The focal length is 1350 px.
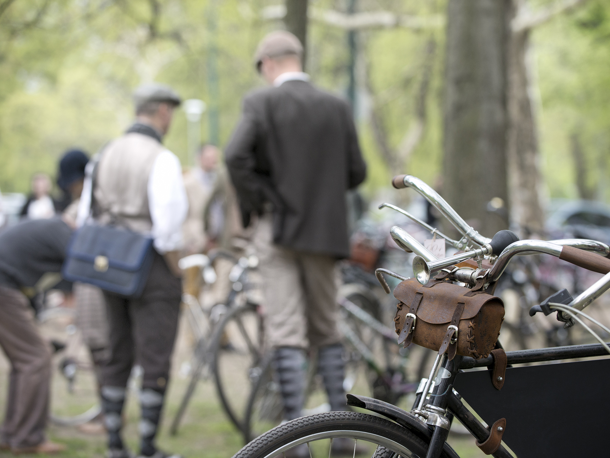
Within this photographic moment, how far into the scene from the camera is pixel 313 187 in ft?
25.7

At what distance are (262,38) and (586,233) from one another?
12.6 m

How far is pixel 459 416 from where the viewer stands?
371 cm

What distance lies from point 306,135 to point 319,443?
1952mm

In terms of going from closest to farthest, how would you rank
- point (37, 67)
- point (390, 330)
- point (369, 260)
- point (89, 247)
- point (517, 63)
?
point (89, 247), point (390, 330), point (369, 260), point (37, 67), point (517, 63)

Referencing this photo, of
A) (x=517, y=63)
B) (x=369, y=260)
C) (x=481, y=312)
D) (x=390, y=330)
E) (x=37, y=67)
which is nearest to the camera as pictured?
(x=481, y=312)

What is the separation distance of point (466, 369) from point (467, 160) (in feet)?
24.6

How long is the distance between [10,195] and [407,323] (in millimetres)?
60673

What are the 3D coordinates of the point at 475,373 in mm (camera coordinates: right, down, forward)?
(473, 400, 3758)

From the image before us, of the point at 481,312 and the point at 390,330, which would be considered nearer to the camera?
the point at 481,312

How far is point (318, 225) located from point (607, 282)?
4478 mm

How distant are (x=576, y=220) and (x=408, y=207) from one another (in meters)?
7.06

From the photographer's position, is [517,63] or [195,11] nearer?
[195,11]

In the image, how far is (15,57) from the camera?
16.4m

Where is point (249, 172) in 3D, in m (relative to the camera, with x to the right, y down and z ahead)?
(-0.31, -0.32, 7.67)

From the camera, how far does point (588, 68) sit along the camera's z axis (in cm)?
3506

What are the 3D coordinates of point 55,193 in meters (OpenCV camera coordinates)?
(-6.84, -0.97, 37.12)

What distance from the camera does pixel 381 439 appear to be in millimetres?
3499

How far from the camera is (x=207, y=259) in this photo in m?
10.3

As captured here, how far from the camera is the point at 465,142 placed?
11174 mm

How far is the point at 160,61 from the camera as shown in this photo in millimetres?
53805

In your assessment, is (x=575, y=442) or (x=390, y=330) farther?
(x=390, y=330)

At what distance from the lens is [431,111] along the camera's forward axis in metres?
45.9
